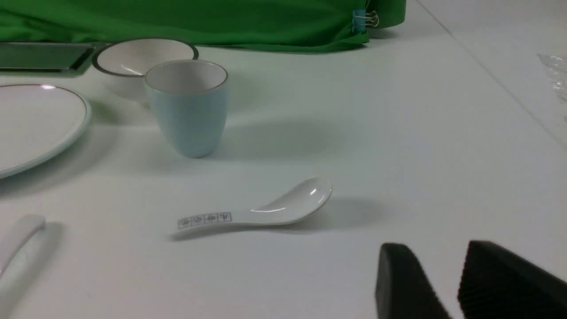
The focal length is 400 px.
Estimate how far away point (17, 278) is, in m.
0.273
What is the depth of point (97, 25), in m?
0.591
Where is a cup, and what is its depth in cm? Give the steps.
Position in the image: (186, 82)
Edge pixels: (186, 60), (186, 156)
Apparent span = 156 − 60 = 96 px
Real span ≈ 9.1 cm
Depth = focal length × real span / apparent span = 400 × 9.1 / 96 = 37.9 cm
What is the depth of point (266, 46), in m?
0.603
